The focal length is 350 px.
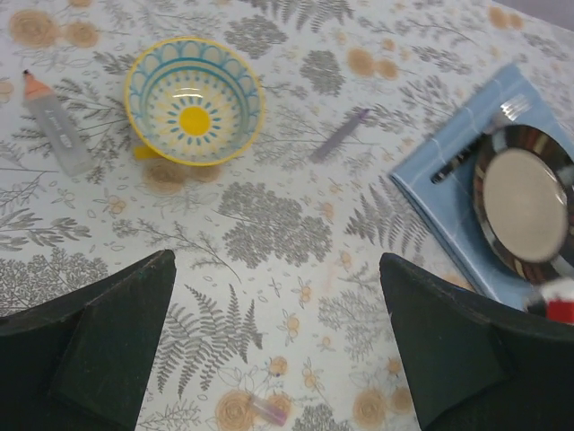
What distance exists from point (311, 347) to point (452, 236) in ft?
0.716

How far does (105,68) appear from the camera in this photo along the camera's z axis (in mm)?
343

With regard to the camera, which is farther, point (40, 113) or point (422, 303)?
point (40, 113)

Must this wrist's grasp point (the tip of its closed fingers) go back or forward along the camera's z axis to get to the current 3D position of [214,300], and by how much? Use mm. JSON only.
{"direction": "forward", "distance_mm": 193}

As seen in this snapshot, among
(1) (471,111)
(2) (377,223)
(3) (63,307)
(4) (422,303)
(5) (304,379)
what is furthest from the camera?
(1) (471,111)

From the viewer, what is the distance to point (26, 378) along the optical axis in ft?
0.213

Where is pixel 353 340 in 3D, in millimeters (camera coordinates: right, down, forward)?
(81, 133, 383)

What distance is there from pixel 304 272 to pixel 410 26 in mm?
378

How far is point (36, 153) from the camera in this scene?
31.2 cm

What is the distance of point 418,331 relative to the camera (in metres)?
0.111

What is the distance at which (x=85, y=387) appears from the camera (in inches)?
3.32

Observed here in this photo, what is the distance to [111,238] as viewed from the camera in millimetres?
321

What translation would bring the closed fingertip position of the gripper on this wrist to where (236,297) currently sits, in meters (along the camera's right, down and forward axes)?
(-0.042, 0.060, 0.200)

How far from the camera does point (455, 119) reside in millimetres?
472

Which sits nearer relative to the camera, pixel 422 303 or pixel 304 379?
pixel 422 303

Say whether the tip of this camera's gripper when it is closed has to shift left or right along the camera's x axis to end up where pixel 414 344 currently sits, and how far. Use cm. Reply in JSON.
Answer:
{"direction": "right", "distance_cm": 4.6}

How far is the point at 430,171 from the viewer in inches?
17.71

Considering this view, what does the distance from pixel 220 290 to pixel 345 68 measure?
30.8 centimetres

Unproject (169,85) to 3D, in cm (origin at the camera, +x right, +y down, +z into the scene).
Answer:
(-10.7, -13.0, 34.2)

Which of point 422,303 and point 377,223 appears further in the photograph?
point 377,223

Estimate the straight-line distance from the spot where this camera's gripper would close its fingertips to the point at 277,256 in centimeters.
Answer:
22.1

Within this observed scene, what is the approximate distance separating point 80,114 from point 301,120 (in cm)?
22.8

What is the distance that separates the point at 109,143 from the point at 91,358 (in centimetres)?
29.3

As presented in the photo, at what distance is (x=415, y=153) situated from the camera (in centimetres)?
44.5

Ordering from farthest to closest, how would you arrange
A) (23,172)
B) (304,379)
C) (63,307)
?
(304,379), (23,172), (63,307)

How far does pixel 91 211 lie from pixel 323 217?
233 millimetres

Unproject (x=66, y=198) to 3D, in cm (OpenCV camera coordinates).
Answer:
(-19.2, -1.8, 31.4)
